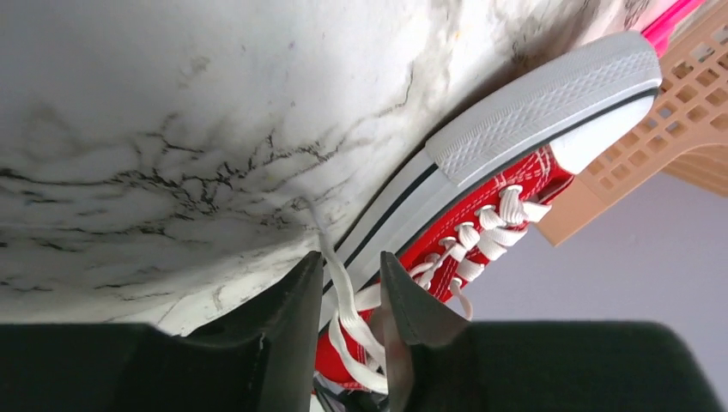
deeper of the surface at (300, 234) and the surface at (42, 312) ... the surface at (300, 234)
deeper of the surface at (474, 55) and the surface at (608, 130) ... the surface at (608, 130)
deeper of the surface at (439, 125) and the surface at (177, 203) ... the surface at (439, 125)
